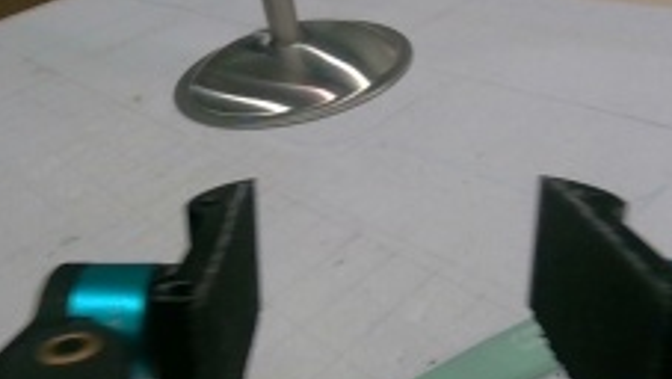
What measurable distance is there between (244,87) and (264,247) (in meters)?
0.147

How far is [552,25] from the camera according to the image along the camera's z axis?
0.395 meters

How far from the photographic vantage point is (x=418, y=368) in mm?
196

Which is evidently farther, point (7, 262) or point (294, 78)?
point (294, 78)

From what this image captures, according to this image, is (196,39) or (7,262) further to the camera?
(196,39)

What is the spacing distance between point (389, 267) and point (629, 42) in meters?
0.217

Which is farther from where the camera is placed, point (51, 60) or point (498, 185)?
point (51, 60)

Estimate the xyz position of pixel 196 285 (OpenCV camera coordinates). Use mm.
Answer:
(-16, 11, 73)

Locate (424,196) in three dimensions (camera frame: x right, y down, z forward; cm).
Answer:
(3.7, 0.3, 26.9)

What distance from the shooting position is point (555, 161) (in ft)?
0.903

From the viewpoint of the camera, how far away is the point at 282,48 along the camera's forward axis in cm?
39.6

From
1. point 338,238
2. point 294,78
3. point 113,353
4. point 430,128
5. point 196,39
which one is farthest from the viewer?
point 196,39

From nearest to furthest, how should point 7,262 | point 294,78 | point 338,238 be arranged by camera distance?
point 338,238, point 7,262, point 294,78

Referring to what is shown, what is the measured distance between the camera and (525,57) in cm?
36.4

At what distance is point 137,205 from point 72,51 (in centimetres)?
26.2

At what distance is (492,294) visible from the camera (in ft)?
0.707

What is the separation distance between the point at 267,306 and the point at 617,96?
20.0 centimetres

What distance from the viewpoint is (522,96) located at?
1.069 feet

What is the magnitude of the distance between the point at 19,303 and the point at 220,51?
0.228 metres

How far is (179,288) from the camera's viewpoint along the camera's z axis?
2.92 inches

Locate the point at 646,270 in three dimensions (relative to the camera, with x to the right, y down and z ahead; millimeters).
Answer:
(35, 9, 73)

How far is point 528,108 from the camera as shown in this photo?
0.316 m

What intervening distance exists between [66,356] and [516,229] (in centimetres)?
20.1
